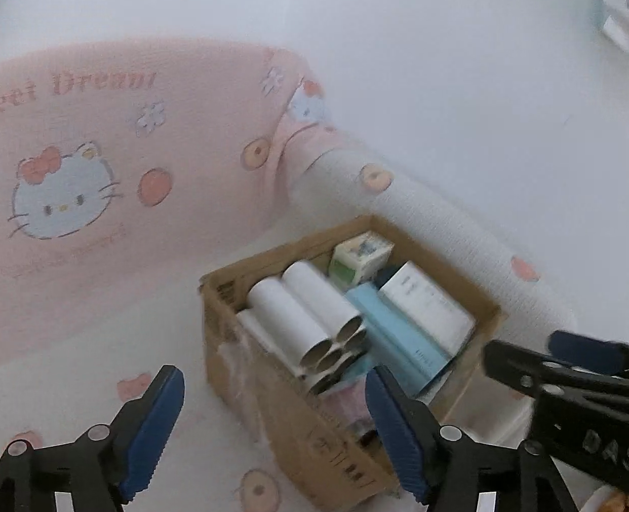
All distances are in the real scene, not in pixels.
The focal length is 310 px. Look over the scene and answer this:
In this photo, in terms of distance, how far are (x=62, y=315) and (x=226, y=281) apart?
34.2 centimetres

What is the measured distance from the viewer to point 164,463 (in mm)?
292

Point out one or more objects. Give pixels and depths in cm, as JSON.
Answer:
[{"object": "pink-and-white sofa", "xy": [48, 266], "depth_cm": 37.6}]

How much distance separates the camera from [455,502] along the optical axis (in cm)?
4.5

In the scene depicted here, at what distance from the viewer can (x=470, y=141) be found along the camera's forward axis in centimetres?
47.9

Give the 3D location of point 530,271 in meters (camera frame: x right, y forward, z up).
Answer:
(0.313, 0.372, -0.012)

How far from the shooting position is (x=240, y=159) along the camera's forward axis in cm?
59.1

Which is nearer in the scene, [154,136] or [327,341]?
[327,341]

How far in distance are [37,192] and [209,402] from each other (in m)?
0.424

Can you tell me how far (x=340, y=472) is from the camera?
8.55 inches

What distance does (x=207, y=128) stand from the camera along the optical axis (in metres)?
0.521

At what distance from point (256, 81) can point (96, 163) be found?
33.6 cm

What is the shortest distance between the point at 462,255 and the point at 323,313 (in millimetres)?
224

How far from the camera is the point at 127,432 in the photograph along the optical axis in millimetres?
60

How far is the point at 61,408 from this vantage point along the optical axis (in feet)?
0.950

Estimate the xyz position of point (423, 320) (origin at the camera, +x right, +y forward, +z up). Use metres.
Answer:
(0.139, 0.374, -0.078)

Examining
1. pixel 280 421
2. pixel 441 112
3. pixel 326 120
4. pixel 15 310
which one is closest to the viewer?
pixel 280 421

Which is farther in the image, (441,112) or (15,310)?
(441,112)
